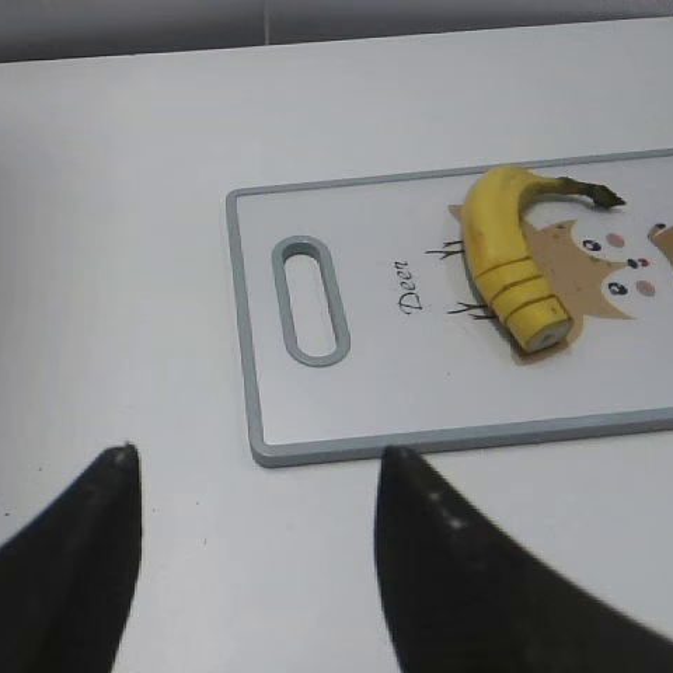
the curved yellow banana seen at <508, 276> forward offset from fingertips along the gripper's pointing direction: 29.7 cm.
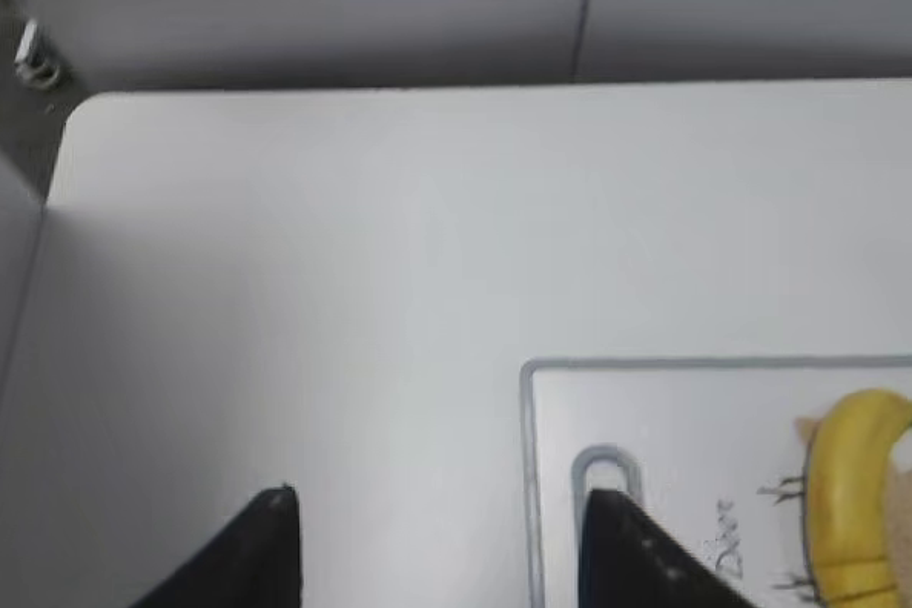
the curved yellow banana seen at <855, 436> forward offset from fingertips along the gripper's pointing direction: 27.0 cm.
